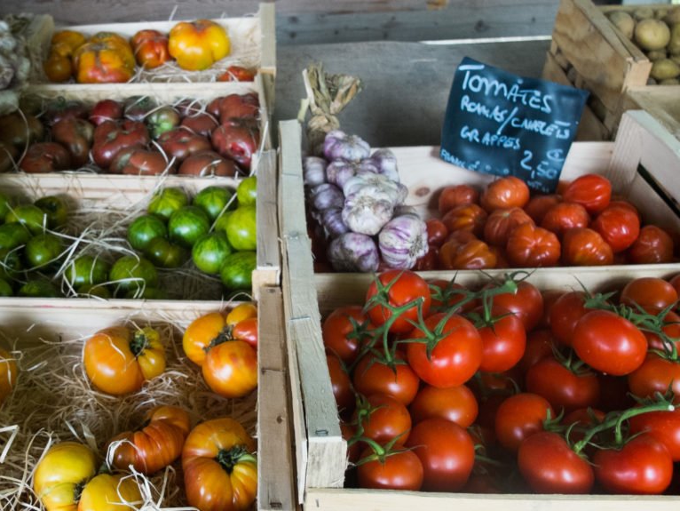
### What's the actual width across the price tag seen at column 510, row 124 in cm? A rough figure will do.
approx. 16 cm

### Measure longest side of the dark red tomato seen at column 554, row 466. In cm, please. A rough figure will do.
approx. 7 cm

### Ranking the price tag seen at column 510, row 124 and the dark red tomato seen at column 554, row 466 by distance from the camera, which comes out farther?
the price tag

